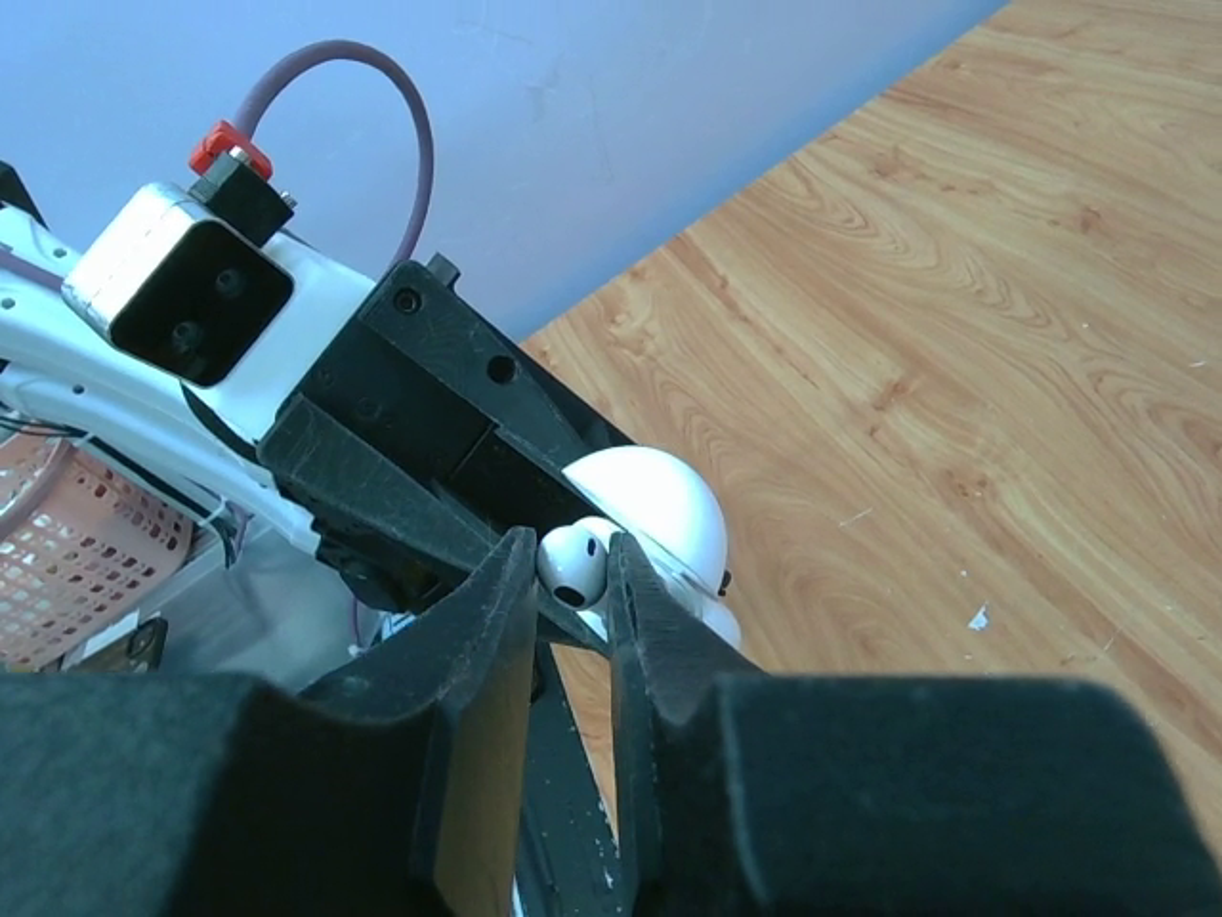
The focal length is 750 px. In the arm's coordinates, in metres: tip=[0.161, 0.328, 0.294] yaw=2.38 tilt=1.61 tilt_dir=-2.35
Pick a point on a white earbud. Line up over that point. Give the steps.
White earbud: at (569, 562)
Where the gripper would land: (573, 551)
Offset right in the image: about 0.002 m
Offset up in the image: about -0.006 m
Image right, in the arm's axes = (cos(yaw), sin(yaw)) = (cos(2.38), sin(2.38)) = (-0.724, 0.690)
Image up, in the arm's axes = (-sin(yaw), cos(yaw)) = (-0.690, -0.724)
Move = offset right * image right + offset up * image up = 0.002 * (-0.724, 0.690) + (-0.006) * (-0.690, -0.724) = (0.003, 0.006) m
New position = tip + move = (0.161, 0.328) + (0.003, 0.006) = (0.164, 0.334) m
Distance to move = sqrt(0.003^2 + 0.006^2) = 0.007 m
Lined up before moving (within 0.02 m)? 0.007 < 0.02, so yes
